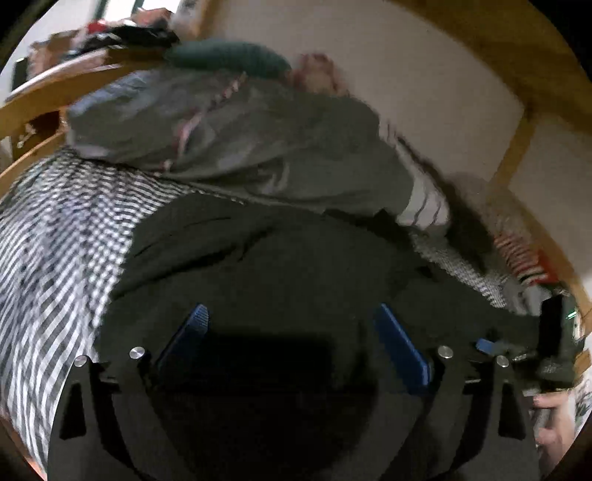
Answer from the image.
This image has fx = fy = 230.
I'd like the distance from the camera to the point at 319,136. 439 mm or so.
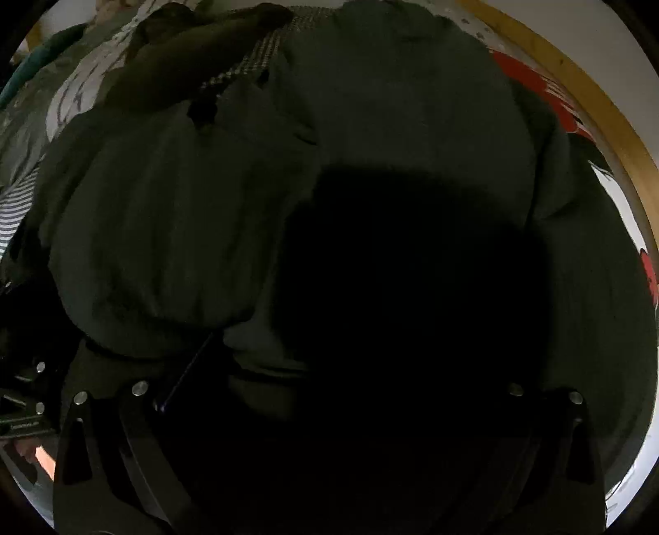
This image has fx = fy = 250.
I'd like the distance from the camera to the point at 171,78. 334 mm or so.
